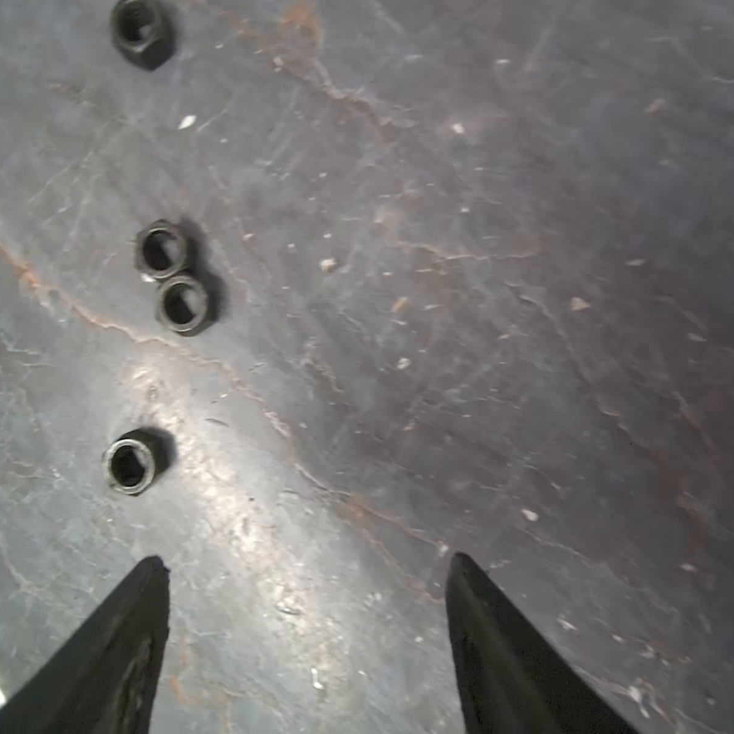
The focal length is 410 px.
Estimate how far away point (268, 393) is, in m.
0.165
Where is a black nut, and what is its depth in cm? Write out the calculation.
Location: (142, 34)
Edges: (111, 35), (172, 35)
Size in pixels = 172 - 111 = 61 px
Real size ≈ 2.3 cm
Distance from the camera = focal length × real size / size in pixels = 410 × 2.3 / 61 = 15.5 cm
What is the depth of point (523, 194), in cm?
15.5
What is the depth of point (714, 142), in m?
0.149
